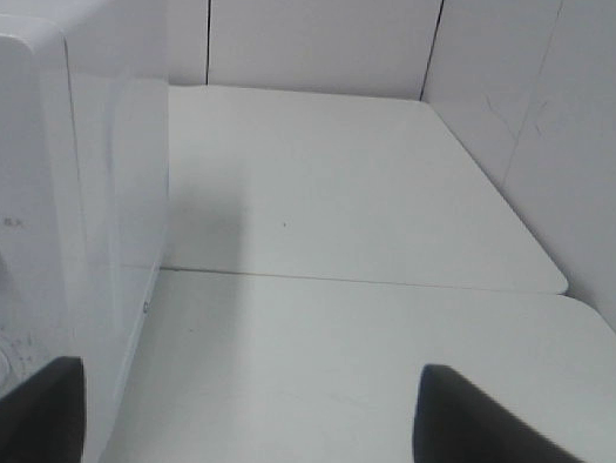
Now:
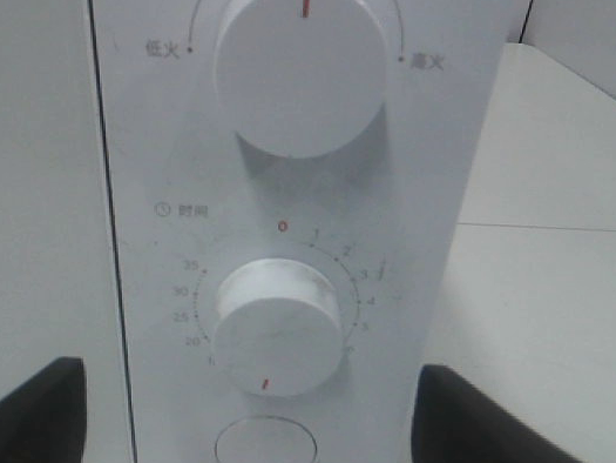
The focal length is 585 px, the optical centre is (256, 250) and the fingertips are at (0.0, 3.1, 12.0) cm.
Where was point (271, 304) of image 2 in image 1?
out of view
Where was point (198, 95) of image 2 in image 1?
out of view
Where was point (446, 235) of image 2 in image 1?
[64, 316]
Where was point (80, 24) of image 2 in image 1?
out of view
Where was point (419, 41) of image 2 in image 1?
[5, 212]
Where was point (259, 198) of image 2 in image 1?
out of view
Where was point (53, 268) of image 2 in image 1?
out of view
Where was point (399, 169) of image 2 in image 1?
[19, 279]
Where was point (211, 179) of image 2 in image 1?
out of view
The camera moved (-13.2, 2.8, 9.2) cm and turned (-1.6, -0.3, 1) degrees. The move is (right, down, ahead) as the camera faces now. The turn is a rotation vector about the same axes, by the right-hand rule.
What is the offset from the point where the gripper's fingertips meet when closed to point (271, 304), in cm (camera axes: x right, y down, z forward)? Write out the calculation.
Same point in image 1: out of view, so can't triangulate
Estimated depth ≈ 15.2 cm
Right of the camera = (x − centre x) × depth ÷ focal length = (271 − 256) × 15.2 ÷ 585 = 0.4 cm
Down from the camera = (y − centre y) × depth ÷ focal length = (304 − 250) × 15.2 ÷ 585 = 1.4 cm
From the fingertips = (right, down, depth) − fingertips = (0.4, 1.4, 15.2) − (0.0, 3.1, 12.0) = (0.4, -1.7, 3.2) cm
Between the fingers? no
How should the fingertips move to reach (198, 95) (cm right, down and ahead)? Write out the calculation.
Same point in image 1: out of view, so can't triangulate
Estimated depth ≈ 14.1 cm
Right of the camera = (x − centre x) × depth ÷ focal length = (198 − 256) × 14.1 ÷ 585 = -1.4 cm
Down from the camera = (y − centre y) × depth ÷ focal length = (95 − 250) × 14.1 ÷ 585 = -3.7 cm
From the fingertips = (right, down, depth) − fingertips = (-1.4, -3.7, 14.1) − (0.0, 3.1, 12.0) = (-1.4, -6.8, 2.1) cm
Between the fingers? no
